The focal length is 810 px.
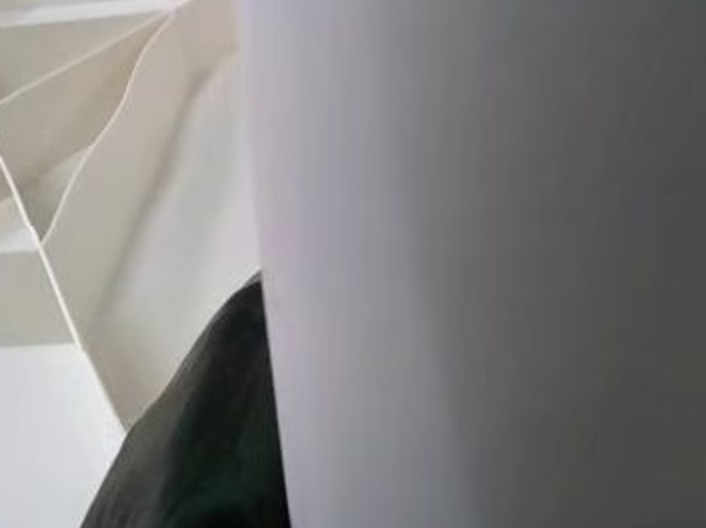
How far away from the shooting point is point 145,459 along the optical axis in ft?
0.212

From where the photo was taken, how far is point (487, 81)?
47mm

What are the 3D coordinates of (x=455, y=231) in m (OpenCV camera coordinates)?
(0.007, -0.002, 0.052)

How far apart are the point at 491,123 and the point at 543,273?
11 mm

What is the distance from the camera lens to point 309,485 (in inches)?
2.37

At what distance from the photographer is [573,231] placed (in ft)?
0.164

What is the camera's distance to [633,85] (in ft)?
0.147

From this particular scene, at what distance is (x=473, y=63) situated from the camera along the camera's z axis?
0.152 feet

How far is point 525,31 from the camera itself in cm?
4.4

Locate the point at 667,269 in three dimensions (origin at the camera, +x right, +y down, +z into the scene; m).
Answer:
(0.020, 0.000, 0.051)

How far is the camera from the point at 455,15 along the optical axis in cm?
4.5

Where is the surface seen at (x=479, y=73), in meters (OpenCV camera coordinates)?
(0.007, -0.011, 0.046)

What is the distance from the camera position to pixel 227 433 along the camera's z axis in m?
0.065
